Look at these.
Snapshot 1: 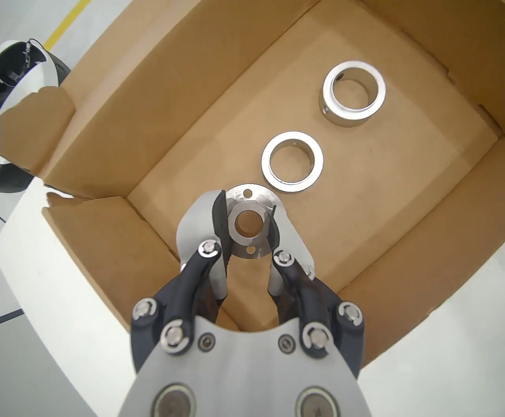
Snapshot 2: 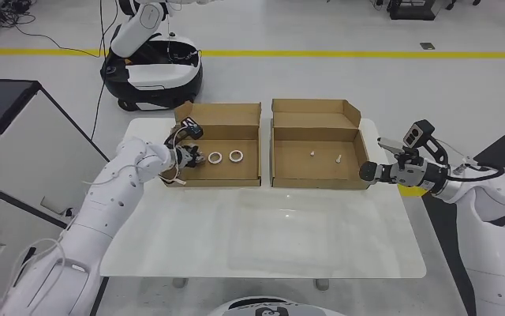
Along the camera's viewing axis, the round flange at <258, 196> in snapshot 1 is 135 mm out.
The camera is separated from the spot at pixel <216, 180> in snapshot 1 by 176 mm.
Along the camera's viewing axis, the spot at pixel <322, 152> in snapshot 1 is 161 mm out.
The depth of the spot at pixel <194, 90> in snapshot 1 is 160 mm.
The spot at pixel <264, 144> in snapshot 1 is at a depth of 170 mm.
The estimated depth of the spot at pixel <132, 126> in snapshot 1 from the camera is 150 mm.
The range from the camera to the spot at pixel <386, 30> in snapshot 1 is 149 mm.
